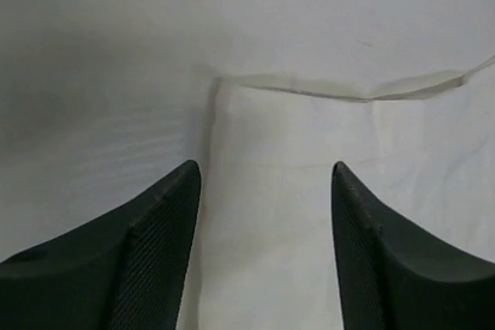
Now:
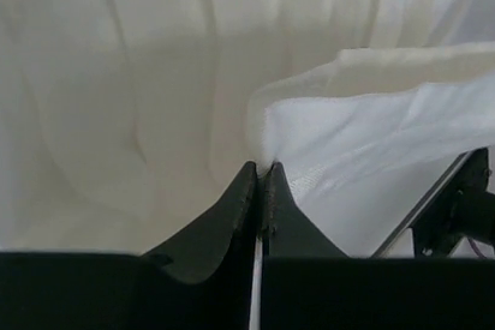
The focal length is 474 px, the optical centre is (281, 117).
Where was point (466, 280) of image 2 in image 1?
on the gripper
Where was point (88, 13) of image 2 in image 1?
hidden
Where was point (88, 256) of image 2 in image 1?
on the gripper
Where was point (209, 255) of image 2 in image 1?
on the gripper
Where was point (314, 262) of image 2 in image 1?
on the gripper
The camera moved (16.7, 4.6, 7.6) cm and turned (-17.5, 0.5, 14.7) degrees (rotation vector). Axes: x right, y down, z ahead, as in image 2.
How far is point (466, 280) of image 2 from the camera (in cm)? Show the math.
In image 1: it moves with the camera, so can't triangulate
Estimated depth ≈ 3.3 cm
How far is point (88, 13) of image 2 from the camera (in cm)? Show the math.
In image 1: hidden, so can't triangulate
Estimated depth ≈ 23.1 cm
